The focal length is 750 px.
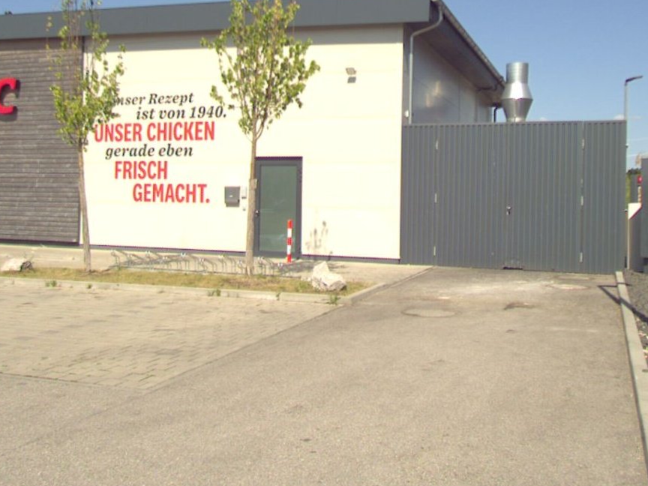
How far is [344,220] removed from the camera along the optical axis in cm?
1685

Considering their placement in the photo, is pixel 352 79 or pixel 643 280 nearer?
pixel 643 280

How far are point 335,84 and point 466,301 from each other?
760cm

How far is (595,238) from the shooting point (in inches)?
594

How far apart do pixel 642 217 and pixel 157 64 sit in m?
11.7

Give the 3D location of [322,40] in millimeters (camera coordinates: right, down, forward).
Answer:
(-30, -4514, 16843)

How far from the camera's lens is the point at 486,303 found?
10779 millimetres

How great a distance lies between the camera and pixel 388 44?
53.6ft

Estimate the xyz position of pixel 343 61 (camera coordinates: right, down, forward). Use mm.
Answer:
(456, -3983, 16684)

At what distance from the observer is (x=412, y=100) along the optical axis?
16.5 metres

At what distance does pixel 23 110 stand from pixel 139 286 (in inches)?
408

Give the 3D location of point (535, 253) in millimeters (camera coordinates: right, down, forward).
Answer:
(4308, 190, 15490)

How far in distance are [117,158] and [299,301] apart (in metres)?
9.87

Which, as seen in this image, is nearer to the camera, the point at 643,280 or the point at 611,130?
the point at 643,280

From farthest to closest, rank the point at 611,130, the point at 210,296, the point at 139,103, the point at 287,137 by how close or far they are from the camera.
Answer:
the point at 139,103
the point at 287,137
the point at 611,130
the point at 210,296

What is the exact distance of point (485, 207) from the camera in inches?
624

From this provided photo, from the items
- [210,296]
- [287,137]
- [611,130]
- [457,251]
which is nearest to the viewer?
[210,296]

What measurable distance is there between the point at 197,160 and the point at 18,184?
550 cm

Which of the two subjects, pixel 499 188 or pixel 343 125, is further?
pixel 343 125

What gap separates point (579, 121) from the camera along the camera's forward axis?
49.6ft

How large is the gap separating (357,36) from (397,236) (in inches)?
175

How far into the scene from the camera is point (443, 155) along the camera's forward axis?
16.1m

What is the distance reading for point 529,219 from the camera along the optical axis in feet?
50.9
